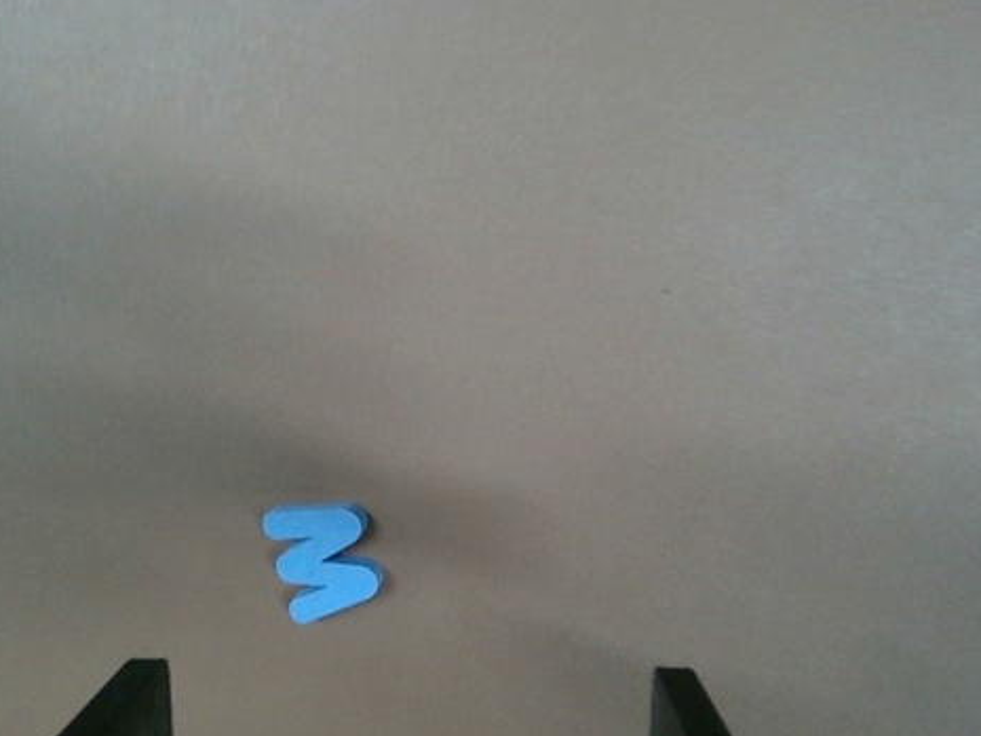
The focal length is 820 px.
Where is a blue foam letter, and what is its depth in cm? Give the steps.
Position in the image: (338, 583)
Endpoints: (310, 507), (341, 607)
Size in pixels = √((341 - 310)² + (607 - 507)²) = 105 px
Actual size ≈ 3.4 cm
Depth = focal length × actual size / size in pixels = 820 × 3.4 / 105 = 26.6 cm
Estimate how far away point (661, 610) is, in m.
0.262
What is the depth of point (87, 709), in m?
0.128
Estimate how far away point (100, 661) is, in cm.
28.2
